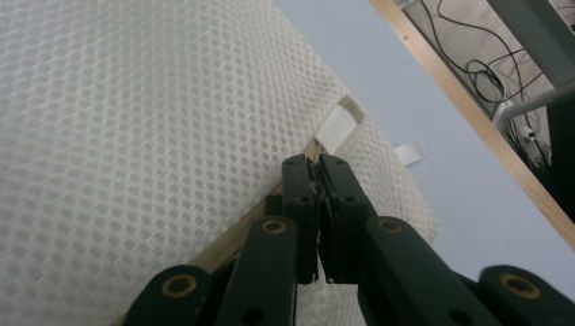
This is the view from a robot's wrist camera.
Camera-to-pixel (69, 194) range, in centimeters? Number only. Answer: 8.3
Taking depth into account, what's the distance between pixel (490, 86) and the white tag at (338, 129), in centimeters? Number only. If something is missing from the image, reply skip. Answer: 149.2
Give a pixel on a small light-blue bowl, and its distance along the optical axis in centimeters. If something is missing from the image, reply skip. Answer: skip
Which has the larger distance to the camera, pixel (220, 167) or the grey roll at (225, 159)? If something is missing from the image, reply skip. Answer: skip
